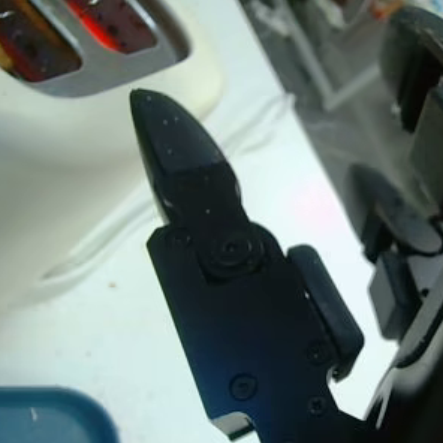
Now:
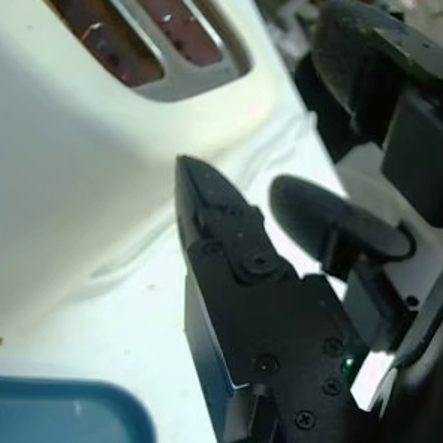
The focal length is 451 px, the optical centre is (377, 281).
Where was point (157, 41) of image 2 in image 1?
[74, 28]
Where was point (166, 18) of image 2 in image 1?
[93, 2]
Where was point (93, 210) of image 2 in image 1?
[9, 216]
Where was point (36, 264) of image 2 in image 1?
out of view
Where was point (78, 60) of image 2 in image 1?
out of view
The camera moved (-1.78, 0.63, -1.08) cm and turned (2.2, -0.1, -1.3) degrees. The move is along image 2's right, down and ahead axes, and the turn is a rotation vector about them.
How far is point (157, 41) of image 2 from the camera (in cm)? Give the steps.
Same point in image 1: (74, 28)
Lens distortion: small
With the camera's turn undone = (74, 28) rotated by (-2.2, 0.1, 1.3) degrees = (87, 44)
Shift in x = 87 − 157 = -70 px
Pixels from centre = 87 − 377 = -290 px
Depth = (focal length × move right − pixels from centre × move ahead) / shift = (451 × (-1.78) − (-290) × (-1.08)) / (-70) = (-802.78 − 313.2) / (-70) = -1115.98 / (-70) = 15.9 cm
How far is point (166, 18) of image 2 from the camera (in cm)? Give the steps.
Same point in image 1: (93, 2)
Lens distortion: small
With the camera's turn undone = (93, 2) rotated by (-2.2, 0.1, 1.3) degrees = (107, 20)
Shift in x = 107 − 166 = -59 px
Pixels from centre = 107 − 377 = -270 px
Depth = (focal length × move right − pixels from centre × move ahead) / shift = (451 × (-1.78) − (-270) × (-1.08)) / (-59) = (-802.78 − 291.6) / (-59) = -1094.38 / (-59) = 18.5 cm
